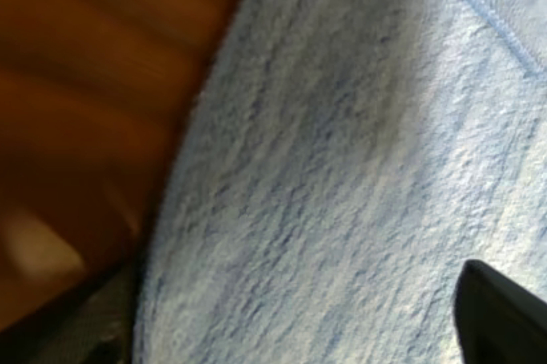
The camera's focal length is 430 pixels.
Looking down the gripper's axis, how far ahead of the tips is the cloth at pixel (446, 120)?
1. 3.5 centimetres
2. 6.0 centimetres
2. 6.0 centimetres
Sideways distance, fingertips to the cloth at pixel (446, 120)?
1. right 5.1 centimetres
2. left 5.1 centimetres
1. right 5.1 centimetres
In the picture from the camera on the wrist, what's the up/down difference between the cloth at pixel (446, 120) and the gripper's direction line in cm?
up 1.1 centimetres
